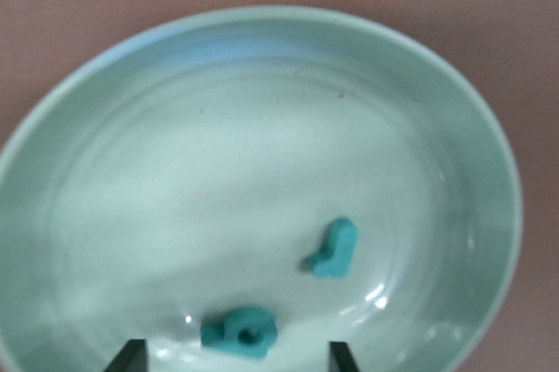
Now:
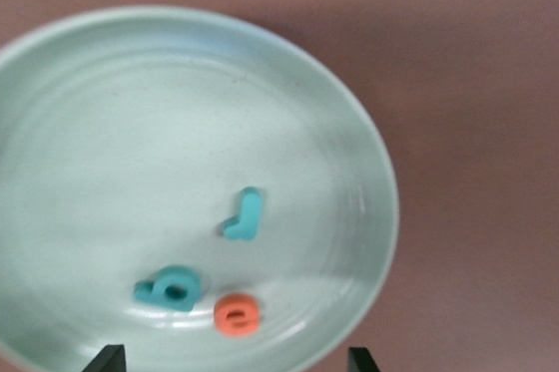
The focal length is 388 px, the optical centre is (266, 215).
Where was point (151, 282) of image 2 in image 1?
[221, 325]
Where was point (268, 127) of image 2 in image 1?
[370, 149]
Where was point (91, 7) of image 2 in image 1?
[181, 9]
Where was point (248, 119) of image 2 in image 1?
[349, 139]
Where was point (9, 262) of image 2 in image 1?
[63, 306]
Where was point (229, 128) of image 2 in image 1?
[326, 150]
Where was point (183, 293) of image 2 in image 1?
[257, 337]
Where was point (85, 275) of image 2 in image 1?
[146, 318]
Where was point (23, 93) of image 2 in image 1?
[101, 110]
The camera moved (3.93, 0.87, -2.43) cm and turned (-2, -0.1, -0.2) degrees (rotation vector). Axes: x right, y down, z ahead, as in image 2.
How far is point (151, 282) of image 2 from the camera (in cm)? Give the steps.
Match in image 1: (221, 325)
Lens distortion: small
Corrected for the turn = (221, 325) rotated by (2, 0.1, 0.2) degrees = (222, 310)
Parallax in x = 222 - 151 = 71 px
Pixels from centre = 222 - 266 = -44 px
Depth = (focal length * move right - pixels from centre * move ahead) / parallax = (388 * 3.93 - (-44) * (-2.43)) / 71 = (1524.84 - 106.92) / 71 = 1417.92 / 71 = 20.0 cm
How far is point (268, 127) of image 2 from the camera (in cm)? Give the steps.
Match in image 1: (370, 149)
Lens distortion: small
Corrected for the turn = (370, 149) rotated by (2, 0.1, 0.2) degrees = (372, 135)
Parallax in x = 372 - 268 = 104 px
Pixels from centre = 372 - 266 = 106 px
Depth = (focal length * move right - pixels from centre * move ahead) / parallax = (388 * 3.93 - 106 * (-2.43)) / 104 = (1524.84 - (-257.58)) / 104 = 1782.42 / 104 = 17.1 cm
